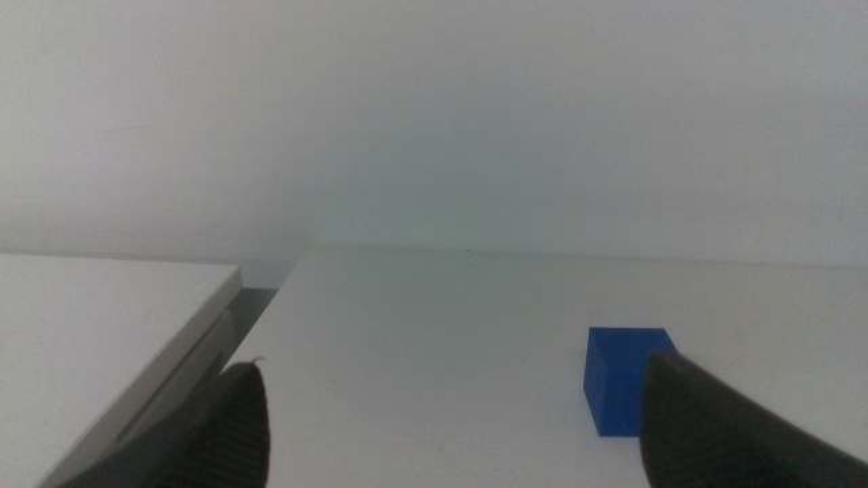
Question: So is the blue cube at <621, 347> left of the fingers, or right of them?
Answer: right

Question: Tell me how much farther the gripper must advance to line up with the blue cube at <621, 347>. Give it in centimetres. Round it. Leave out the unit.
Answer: 25

